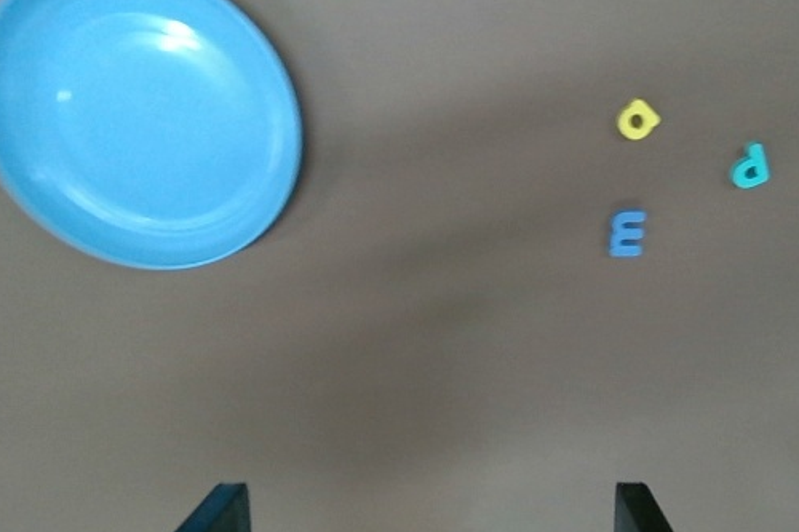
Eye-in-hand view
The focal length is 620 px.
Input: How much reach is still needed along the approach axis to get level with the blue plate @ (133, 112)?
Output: Approximately 25.6 centimetres.
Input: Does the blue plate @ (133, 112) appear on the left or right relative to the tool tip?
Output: Going by the photo, left.
